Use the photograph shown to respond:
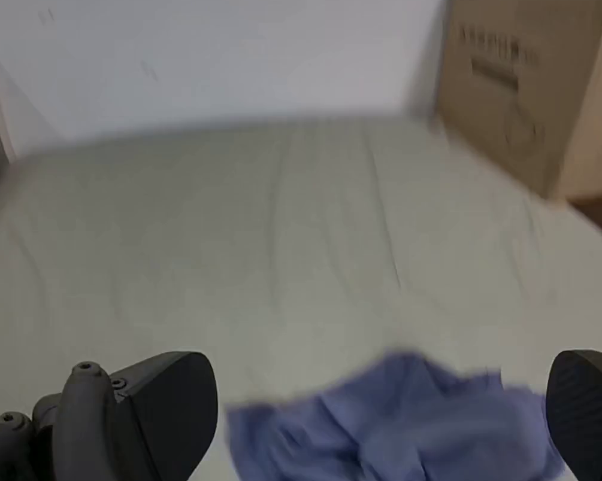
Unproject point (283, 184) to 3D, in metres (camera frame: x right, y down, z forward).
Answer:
(-0.037, -0.108, 0.665)

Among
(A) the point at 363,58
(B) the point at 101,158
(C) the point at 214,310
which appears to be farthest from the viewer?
(A) the point at 363,58

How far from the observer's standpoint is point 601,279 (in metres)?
0.419

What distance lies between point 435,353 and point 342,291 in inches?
5.87

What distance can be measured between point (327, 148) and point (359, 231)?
1.018 feet

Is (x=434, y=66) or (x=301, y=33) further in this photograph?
(x=434, y=66)

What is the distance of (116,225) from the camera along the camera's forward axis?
0.578 metres

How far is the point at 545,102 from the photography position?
0.547m

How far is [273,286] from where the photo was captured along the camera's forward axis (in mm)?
471

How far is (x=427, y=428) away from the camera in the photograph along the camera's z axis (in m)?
0.290

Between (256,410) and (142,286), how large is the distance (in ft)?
0.823

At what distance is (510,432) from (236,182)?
61.3 cm

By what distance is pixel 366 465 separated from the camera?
27.8cm

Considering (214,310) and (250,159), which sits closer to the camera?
(214,310)

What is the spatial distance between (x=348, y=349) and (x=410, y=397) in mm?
93

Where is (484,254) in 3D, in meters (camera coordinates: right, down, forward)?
(0.293, 0.029, 0.494)

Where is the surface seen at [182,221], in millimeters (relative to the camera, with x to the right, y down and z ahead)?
(-210, -28, 584)

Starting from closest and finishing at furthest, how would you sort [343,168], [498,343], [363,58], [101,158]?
[498,343]
[343,168]
[101,158]
[363,58]

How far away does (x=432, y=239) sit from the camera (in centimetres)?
53.0

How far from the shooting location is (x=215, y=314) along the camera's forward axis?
0.436m

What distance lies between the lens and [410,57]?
0.937 metres

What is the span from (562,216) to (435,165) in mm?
312

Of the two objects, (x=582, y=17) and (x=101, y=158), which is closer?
(x=582, y=17)
